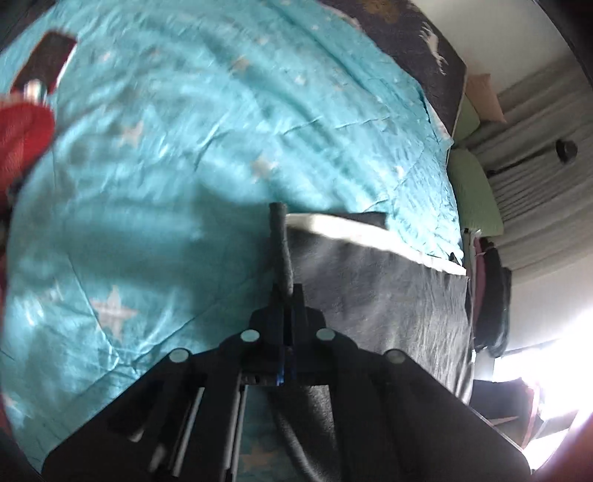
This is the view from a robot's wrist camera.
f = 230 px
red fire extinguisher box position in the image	Not visible
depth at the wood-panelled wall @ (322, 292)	Not in view
